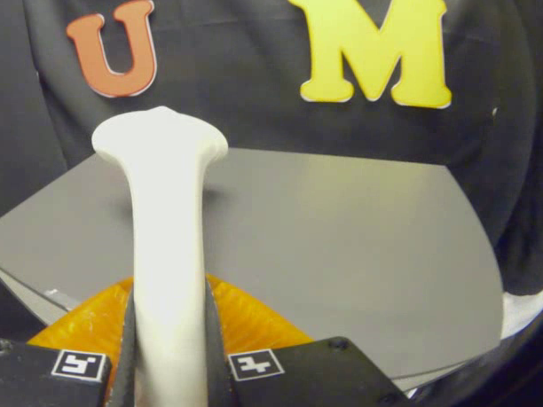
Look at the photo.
Measured from the camera, the white steamer located at (168, 241) is 12 centimetres away.
The distance of the spot at (48, 295) from the white steamer located at (168, 241) is about 12 centimetres.
Looking through the camera, the spot at (305, 97) is about 63 centimetres away.
